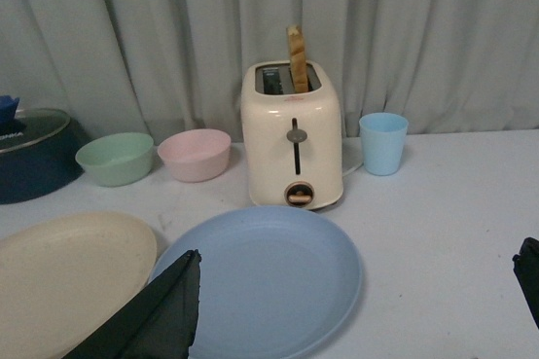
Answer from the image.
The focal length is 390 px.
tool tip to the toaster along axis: 14.2 inches
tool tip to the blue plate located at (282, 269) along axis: 10.0 inches
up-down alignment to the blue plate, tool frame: down 10.3 inches
